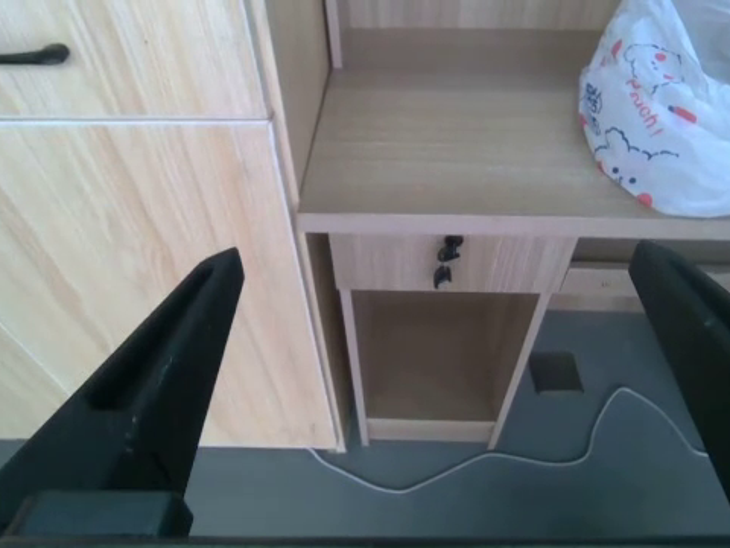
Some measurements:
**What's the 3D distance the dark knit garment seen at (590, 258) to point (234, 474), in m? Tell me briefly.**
I don't see any dark knit garment in this image.

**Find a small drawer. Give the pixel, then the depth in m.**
(457, 267), 0.573 m

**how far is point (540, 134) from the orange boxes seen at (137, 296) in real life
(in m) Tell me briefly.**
No orange boxes in view, so I can't say.

